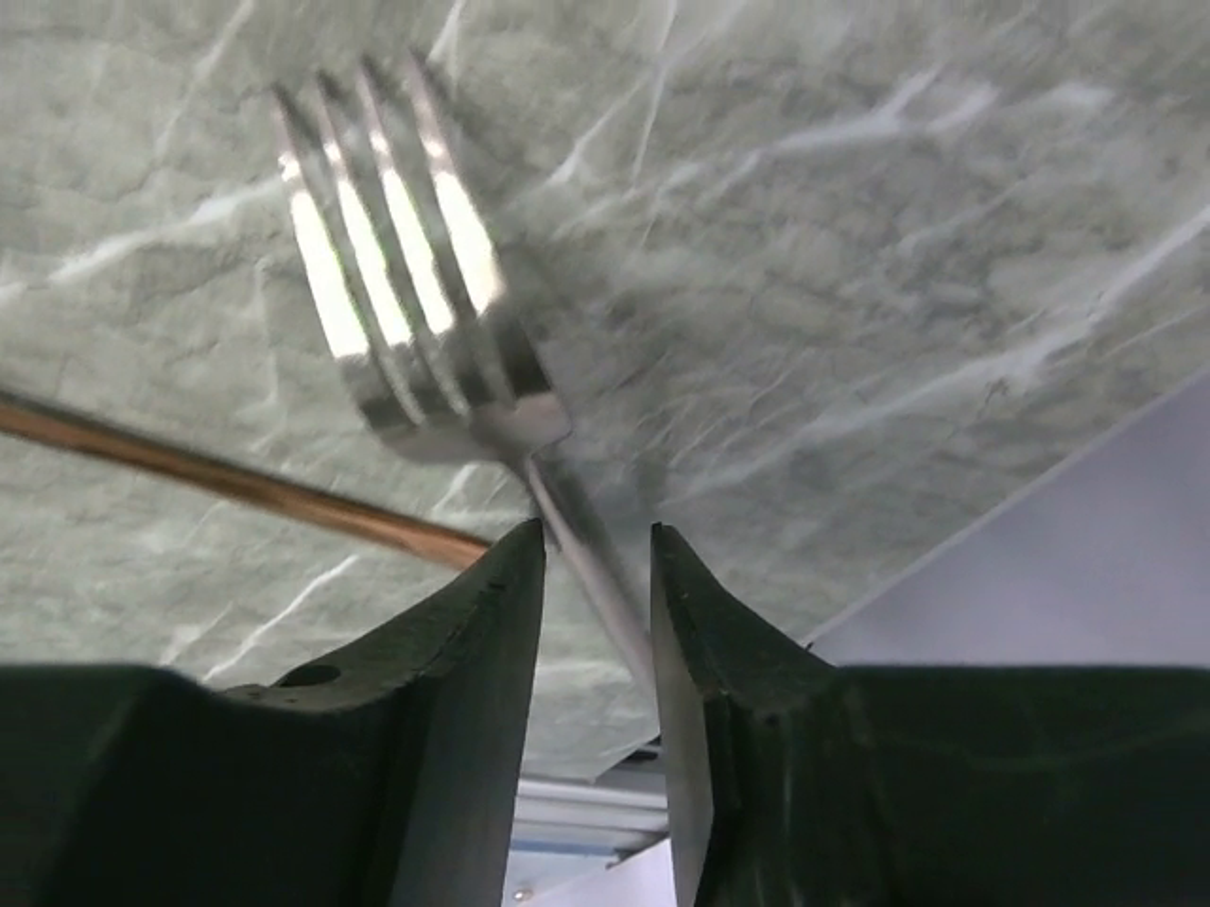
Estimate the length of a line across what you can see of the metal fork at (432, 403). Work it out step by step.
True size ~ 2.8 cm
Opposite edges: (373, 428), (537, 361)
Size in pixels = sqrt((537 - 373)**2 + (428 - 361)**2) = 177 px
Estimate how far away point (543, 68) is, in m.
0.09
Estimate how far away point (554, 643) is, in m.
0.19
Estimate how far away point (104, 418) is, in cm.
12.1
